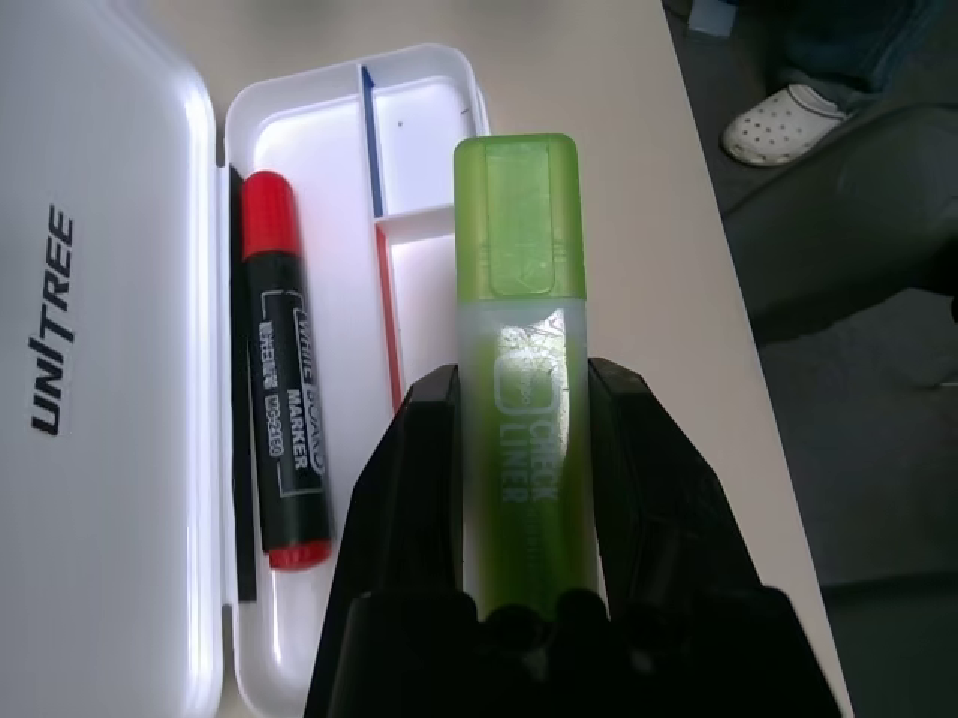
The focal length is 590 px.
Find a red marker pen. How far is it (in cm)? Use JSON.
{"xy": [288, 427], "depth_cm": 16.5}
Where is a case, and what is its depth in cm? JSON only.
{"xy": [117, 519], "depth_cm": 13.6}
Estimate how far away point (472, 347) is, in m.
0.108
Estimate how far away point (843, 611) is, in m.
0.304
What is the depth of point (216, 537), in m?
0.159
